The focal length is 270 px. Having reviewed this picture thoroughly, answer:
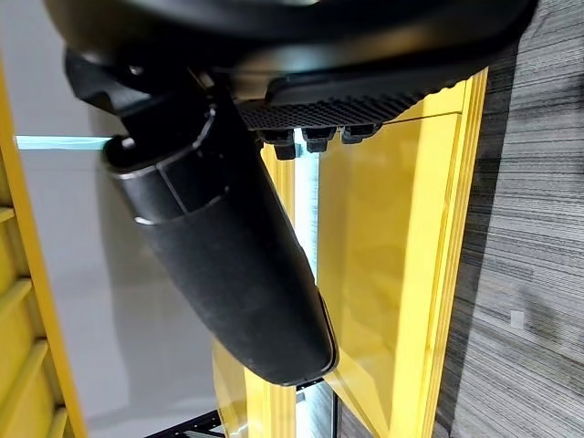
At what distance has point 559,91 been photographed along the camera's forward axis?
48.7 cm

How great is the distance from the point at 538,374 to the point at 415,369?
22.8cm

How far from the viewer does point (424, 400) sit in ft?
2.056

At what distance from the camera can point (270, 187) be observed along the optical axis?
6.8 centimetres

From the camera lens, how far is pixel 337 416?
1012 millimetres

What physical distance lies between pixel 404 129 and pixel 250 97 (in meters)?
0.619

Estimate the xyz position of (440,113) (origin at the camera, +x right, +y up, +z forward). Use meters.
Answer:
(0.285, 0.213, 0.526)

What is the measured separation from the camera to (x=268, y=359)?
0.083 meters

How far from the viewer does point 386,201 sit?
65.6 centimetres

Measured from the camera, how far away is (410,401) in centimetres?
64.3

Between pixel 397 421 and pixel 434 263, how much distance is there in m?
0.425

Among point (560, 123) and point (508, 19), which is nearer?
point (508, 19)

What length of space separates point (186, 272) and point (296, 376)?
0.053 m

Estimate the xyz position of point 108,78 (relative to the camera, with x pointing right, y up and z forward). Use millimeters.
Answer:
(-32, 26, 48)

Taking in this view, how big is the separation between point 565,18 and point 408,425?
0.887 m

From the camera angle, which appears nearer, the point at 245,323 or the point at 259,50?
the point at 259,50

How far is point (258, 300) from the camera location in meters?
0.071

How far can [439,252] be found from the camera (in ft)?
1.842

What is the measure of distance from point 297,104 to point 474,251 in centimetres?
71.3

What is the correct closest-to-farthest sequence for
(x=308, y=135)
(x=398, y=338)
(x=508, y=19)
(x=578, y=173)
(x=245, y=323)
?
(x=508, y=19) → (x=245, y=323) → (x=308, y=135) → (x=578, y=173) → (x=398, y=338)

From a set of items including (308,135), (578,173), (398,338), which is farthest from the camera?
(398,338)

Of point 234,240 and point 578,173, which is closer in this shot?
point 234,240

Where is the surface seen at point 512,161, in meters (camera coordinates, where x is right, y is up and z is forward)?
(0.452, 0.131, 0.562)
